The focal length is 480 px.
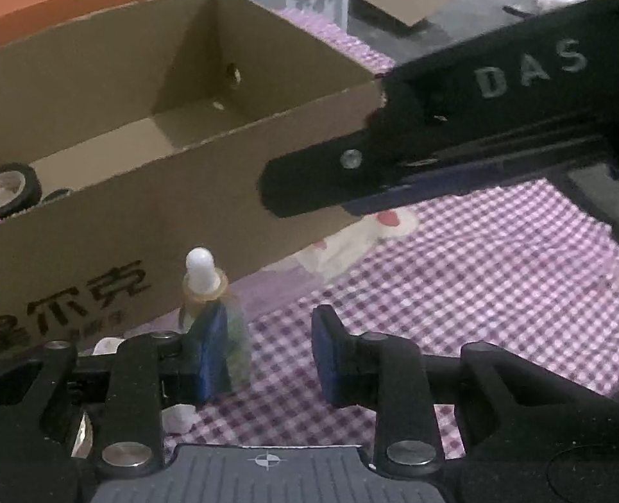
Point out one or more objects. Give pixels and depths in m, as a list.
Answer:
- open brown cardboard box (140,222): 0.212 m
- purple-and-white checked cloth (461,293): 0.286 m
- white teat (202,271): 0.179 m

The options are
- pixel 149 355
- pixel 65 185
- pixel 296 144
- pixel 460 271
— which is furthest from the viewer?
pixel 65 185

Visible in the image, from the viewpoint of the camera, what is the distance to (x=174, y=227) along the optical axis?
0.23 meters

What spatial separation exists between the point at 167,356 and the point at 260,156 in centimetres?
14.2

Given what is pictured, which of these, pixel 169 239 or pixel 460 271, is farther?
pixel 460 271

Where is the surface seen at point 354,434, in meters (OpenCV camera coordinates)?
(0.023, 0.091, 0.228)

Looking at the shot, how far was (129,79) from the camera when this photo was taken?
36.5cm

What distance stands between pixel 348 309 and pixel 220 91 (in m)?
0.25

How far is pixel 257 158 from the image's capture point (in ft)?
0.74

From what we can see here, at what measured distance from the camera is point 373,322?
0.896ft

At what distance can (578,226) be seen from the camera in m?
0.32

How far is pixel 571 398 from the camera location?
76 mm

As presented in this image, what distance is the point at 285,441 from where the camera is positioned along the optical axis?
0.735 ft

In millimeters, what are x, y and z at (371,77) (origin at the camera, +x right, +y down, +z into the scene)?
(35, -93, 248)

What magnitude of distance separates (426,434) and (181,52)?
38.4 centimetres

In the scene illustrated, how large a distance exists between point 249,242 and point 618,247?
0.881 ft

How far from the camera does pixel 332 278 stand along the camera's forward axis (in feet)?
0.96

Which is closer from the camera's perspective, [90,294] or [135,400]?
[135,400]
